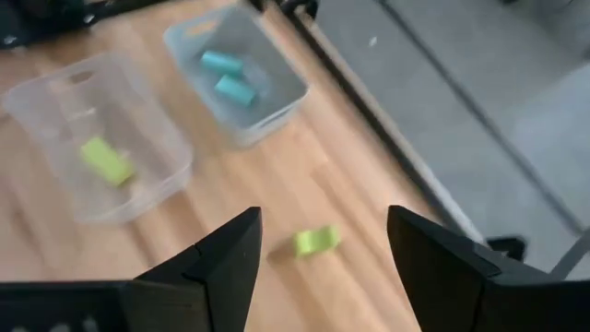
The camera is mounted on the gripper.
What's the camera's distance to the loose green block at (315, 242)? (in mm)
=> 433
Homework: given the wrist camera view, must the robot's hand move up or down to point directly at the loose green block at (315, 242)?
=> down
